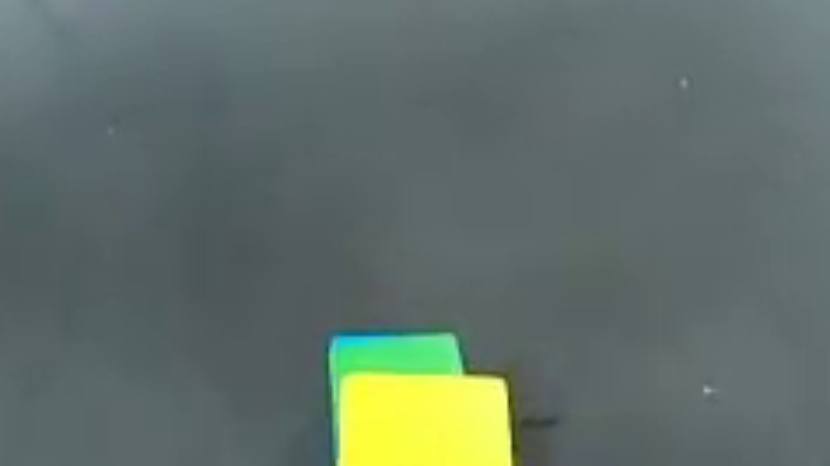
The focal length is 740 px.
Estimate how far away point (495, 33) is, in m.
0.35
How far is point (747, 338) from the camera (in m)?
0.26
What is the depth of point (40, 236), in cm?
24.9
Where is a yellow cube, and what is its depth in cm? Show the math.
Pixel: (425, 450)
Edges: (340, 459), (507, 449)
Span in the image = sqrt((507 - 340)^2 + (459 - 449)^2) = 167 px
Actual span ≈ 2.9 cm
Distance = focal length * actual span / span in the image = 740 * 2.9 / 167 = 12.9 cm
